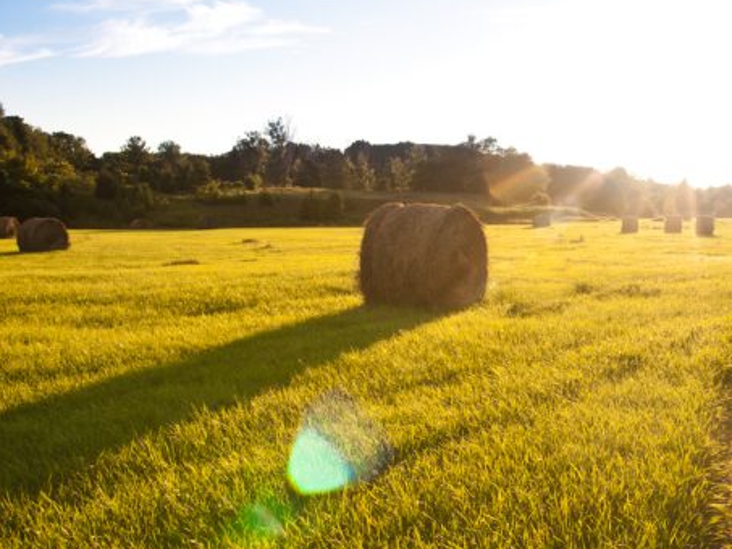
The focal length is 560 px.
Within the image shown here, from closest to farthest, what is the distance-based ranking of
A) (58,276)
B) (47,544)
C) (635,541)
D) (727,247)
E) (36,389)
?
(635,541), (47,544), (36,389), (58,276), (727,247)

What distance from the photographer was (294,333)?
8.28 m

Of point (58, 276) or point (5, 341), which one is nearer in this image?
point (5, 341)

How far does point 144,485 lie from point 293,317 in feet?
19.8

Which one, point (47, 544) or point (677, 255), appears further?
point (677, 255)

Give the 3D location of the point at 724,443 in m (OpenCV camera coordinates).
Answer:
(2.62, 1.24, 3.62)

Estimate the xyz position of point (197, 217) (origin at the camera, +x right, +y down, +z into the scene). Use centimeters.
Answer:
(-1735, -592, 6463)

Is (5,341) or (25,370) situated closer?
(25,370)

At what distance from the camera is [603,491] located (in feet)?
9.44

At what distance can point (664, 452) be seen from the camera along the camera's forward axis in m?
3.34

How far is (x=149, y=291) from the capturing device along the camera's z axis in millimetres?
12596

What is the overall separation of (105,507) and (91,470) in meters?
0.67

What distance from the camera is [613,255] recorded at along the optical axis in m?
19.0

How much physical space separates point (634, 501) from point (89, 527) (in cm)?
292

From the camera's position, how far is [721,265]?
14.7 m

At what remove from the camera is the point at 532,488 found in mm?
3004

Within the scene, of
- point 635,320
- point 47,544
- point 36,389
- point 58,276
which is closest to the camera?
point 47,544

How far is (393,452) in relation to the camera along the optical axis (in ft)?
12.3

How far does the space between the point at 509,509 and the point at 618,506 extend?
0.61m

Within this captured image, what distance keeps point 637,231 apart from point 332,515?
38.6 meters

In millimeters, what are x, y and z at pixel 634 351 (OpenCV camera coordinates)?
(3078, 880, 5911)

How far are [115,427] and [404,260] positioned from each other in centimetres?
629

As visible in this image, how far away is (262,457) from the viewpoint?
151 inches
